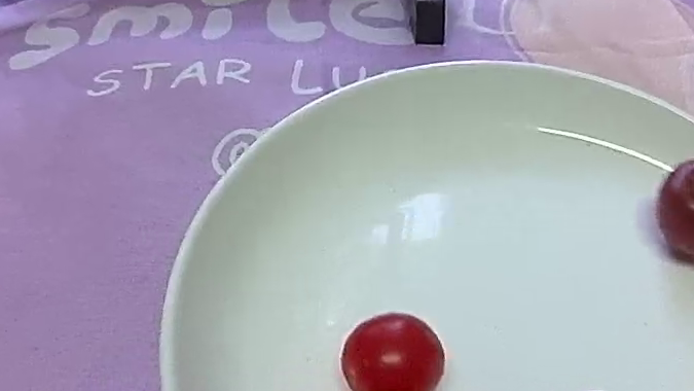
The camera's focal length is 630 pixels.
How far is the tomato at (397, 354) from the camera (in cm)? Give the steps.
Real size ≈ 3.1 cm
Opposite edges: (340, 357), (444, 353)
Size in pixels = √((444 - 340)² + (357 - 353)²) = 104 px
Distance = focal length × real size / size in pixels = 630 × 3.1 / 104 = 18.8 cm
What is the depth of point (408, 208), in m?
0.25
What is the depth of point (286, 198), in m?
0.24
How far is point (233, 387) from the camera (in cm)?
19.2
